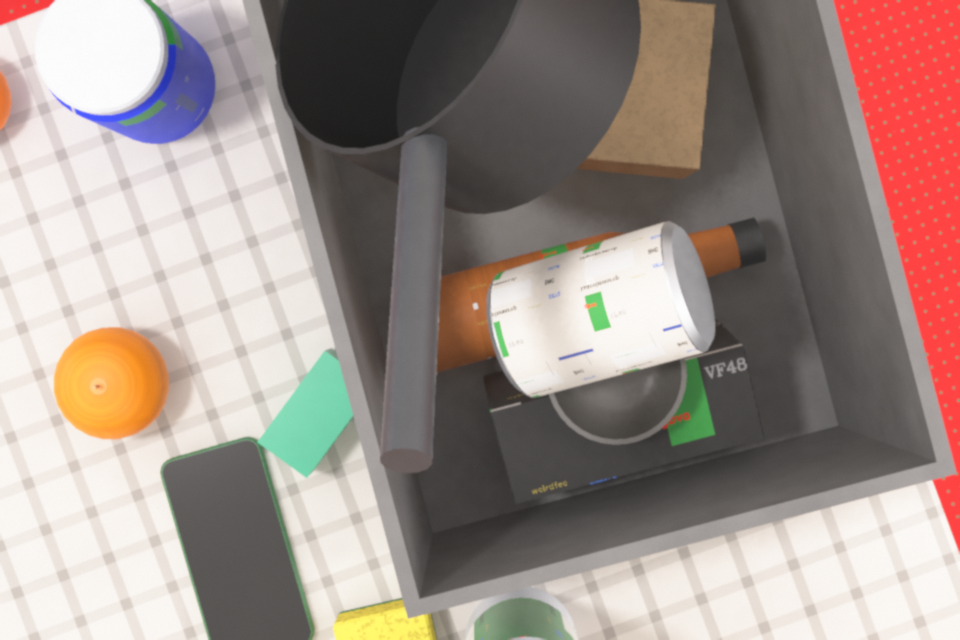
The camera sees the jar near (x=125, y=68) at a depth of 85 cm.
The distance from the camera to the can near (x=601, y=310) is 79 cm.
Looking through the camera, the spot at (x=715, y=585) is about 101 cm away.
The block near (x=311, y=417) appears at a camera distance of 96 cm.
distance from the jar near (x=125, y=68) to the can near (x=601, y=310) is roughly 31 cm
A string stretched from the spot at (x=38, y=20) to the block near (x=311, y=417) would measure 33 cm.
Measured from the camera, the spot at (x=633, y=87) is 92 cm away.
